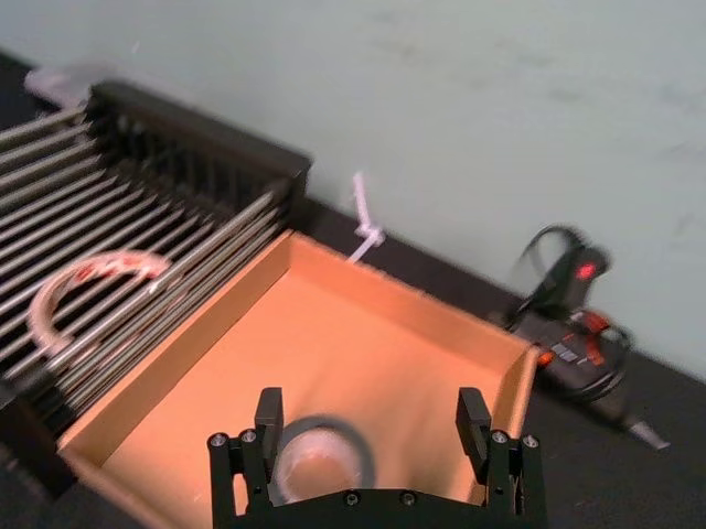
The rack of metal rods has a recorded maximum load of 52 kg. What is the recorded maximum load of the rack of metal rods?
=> 52 kg
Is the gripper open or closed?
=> Open
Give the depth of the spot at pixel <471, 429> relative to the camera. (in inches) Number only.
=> 6.4
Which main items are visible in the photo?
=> Open box, grey ring-shaped object, metal-rod rack, pinkish curved object, black-and-red device, gripper
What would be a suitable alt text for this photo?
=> A black gripper is positioned above an open orange box beside a rack of metal rods on a dark surface.
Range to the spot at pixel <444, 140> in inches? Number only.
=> 13.7
